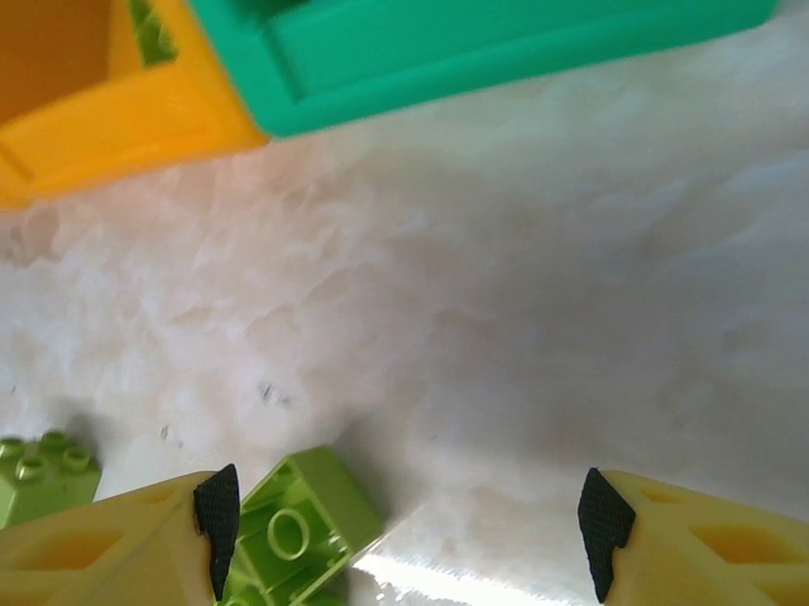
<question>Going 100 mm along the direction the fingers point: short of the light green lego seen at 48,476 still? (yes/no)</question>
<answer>No.</answer>
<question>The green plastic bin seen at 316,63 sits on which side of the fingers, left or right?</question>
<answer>left</answer>
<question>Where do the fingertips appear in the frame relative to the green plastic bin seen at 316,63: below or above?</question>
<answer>Below.</answer>
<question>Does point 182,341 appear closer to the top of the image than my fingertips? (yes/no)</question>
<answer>Yes.</answer>
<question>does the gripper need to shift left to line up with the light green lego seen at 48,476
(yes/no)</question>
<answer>Yes.</answer>
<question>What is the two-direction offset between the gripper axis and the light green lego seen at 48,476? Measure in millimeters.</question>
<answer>135 left; 66 down</answer>
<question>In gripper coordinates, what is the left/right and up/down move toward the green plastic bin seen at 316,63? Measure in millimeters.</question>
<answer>22 left; 74 up</answer>
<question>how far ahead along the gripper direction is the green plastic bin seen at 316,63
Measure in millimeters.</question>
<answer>66</answer>
